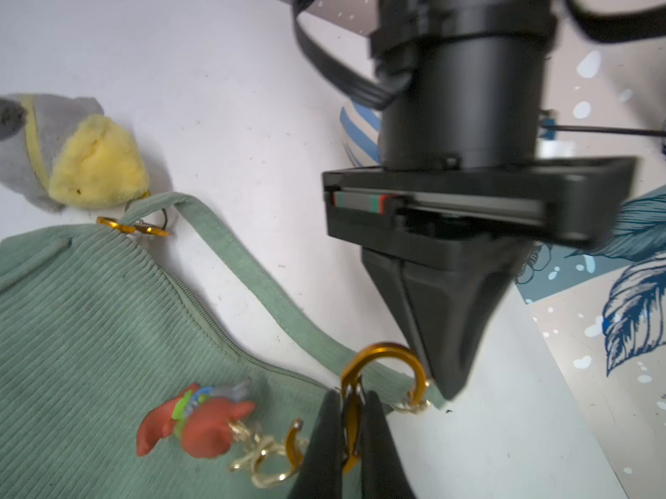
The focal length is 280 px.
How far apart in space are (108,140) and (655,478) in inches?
31.51

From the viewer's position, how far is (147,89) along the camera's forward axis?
28.4 cm

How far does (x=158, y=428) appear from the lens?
16.7 centimetres

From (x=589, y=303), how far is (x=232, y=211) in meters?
0.569

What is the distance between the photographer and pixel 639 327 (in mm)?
406

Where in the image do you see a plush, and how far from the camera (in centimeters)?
(92, 169), 19.0 centimeters

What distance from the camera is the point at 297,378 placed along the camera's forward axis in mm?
223

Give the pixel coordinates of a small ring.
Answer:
[414, 400]

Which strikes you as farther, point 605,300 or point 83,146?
point 605,300

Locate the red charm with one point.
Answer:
(204,421)

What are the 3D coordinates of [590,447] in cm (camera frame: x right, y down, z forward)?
(39.5, 28.2, 40.6)

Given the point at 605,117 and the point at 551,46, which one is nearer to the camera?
the point at 551,46

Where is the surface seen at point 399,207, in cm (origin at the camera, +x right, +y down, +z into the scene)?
(2.3, -1.4, 9.5)

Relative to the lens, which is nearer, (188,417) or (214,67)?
(188,417)

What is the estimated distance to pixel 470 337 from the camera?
128 millimetres

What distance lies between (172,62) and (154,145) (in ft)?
0.372

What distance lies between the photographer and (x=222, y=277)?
245 mm

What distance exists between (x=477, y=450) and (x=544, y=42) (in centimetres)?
36.0

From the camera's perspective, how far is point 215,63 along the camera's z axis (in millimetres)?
343

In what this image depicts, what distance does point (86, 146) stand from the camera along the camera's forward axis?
0.602 feet

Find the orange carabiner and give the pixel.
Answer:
(381, 351)
